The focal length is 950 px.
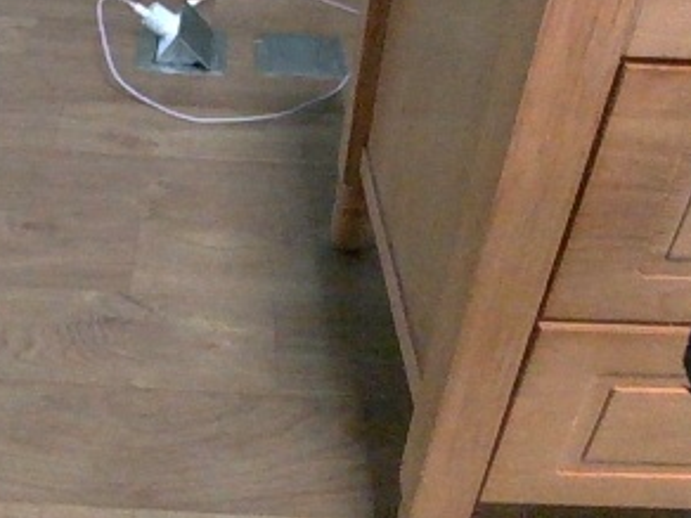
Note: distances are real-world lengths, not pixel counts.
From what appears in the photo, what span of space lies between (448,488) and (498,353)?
0.124 m

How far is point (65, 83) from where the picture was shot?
1172mm

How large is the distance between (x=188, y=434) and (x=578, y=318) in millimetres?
379

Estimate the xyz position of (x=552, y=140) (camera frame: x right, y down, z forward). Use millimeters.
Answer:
(90, -53, 431)

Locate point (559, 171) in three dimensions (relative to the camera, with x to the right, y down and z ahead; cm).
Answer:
(9.5, -4.0, 44.3)

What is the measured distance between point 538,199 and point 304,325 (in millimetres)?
469

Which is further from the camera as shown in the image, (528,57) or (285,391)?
(285,391)

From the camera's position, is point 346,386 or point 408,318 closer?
point 408,318

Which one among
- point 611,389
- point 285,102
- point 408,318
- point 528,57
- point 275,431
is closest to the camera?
point 528,57

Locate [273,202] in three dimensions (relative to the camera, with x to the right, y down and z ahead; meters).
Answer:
(-0.080, -0.062, 1.033)

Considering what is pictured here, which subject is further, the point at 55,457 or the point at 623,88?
the point at 55,457

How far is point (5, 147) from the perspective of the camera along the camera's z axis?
1.045 m

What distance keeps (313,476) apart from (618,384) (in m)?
0.295

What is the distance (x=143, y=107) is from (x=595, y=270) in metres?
0.779

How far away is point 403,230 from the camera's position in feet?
2.225

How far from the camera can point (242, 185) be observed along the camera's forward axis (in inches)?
41.29

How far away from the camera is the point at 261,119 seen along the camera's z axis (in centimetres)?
115.6

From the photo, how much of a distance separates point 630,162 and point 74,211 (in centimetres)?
67.1

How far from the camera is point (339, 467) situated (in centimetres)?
77.3

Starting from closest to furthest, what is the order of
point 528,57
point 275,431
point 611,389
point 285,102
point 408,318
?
1. point 528,57
2. point 611,389
3. point 408,318
4. point 275,431
5. point 285,102

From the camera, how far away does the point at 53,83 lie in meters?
1.168

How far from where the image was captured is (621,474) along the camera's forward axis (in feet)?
1.969

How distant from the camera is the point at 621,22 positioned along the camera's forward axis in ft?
1.296
